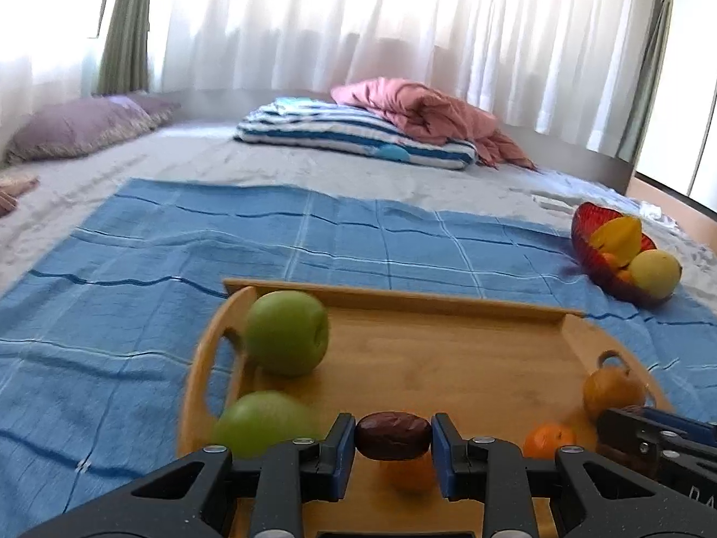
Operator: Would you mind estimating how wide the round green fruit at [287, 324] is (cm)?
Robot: 5.8 cm wide.
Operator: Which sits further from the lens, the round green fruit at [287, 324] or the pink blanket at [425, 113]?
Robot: The pink blanket is further.
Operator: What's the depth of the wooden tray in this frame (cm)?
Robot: I'd estimate 33.7 cm.
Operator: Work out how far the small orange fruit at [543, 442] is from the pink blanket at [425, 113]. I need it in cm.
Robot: Roughly 105.5 cm.
